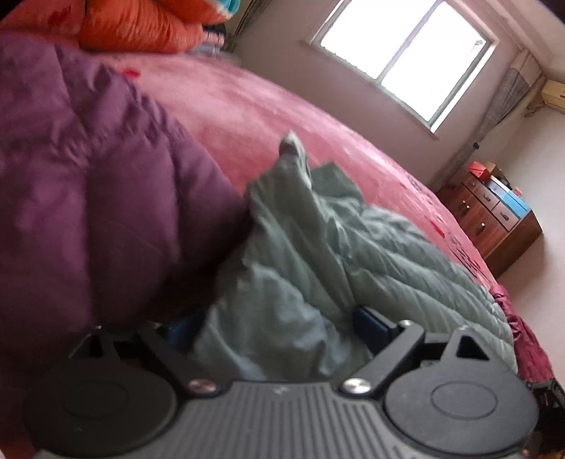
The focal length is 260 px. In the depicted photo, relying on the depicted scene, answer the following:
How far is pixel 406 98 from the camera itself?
183.5 cm

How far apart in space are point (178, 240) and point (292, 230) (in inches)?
2.54

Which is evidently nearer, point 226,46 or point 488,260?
point 488,260

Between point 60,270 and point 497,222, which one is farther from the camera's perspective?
point 497,222

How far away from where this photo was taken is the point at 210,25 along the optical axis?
846mm

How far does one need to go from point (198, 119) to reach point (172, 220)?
0.291 meters

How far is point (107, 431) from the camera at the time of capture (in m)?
0.040

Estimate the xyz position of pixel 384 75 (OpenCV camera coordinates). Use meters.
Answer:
(0.883, -1.432, 1.739)

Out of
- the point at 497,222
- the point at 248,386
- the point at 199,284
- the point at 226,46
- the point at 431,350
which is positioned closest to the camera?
the point at 248,386

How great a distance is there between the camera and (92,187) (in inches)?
3.90

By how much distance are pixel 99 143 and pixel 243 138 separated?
0.960ft

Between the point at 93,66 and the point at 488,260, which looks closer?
the point at 93,66

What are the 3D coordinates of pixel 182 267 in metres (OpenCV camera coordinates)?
(-0.052, 0.011, 0.134)

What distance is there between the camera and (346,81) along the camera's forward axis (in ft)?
5.841

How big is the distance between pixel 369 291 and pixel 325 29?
7.483 ft

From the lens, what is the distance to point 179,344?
9.5cm

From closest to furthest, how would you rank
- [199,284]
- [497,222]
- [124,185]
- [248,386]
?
[248,386], [124,185], [199,284], [497,222]

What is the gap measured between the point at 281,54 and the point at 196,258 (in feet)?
7.254

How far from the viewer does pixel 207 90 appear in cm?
48.0

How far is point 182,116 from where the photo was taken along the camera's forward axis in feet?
1.097

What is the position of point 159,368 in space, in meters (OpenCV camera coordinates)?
(-0.039, 0.040, 0.073)

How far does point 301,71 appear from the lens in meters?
1.782

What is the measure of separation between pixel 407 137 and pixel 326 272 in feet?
7.559
